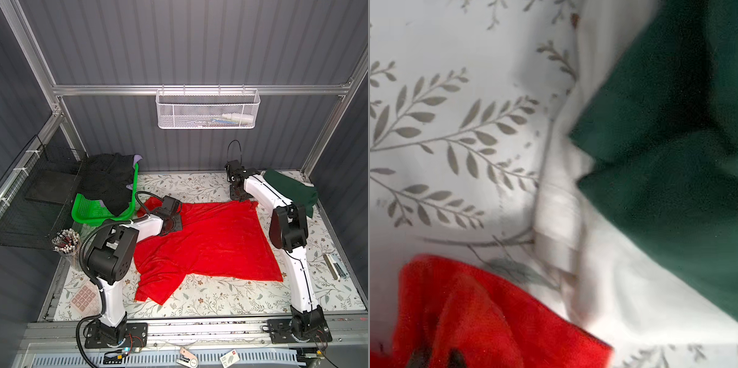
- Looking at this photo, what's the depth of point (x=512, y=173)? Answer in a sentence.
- Point (x=512, y=173) has a depth from the camera of 16.7 centimeters.
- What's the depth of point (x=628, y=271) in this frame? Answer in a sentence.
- Point (x=628, y=271) has a depth from the camera of 17.1 centimeters.
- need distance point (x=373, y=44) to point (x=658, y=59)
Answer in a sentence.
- The direct distance between point (x=373, y=44) and point (x=658, y=59) works out to 10.5 centimeters.
